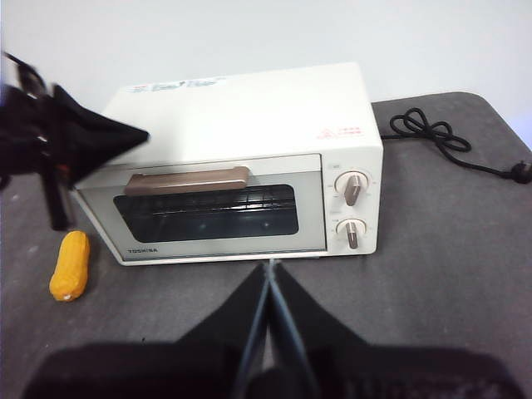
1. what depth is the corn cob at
approximately 0.535m
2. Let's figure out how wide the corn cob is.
approximately 0.045m
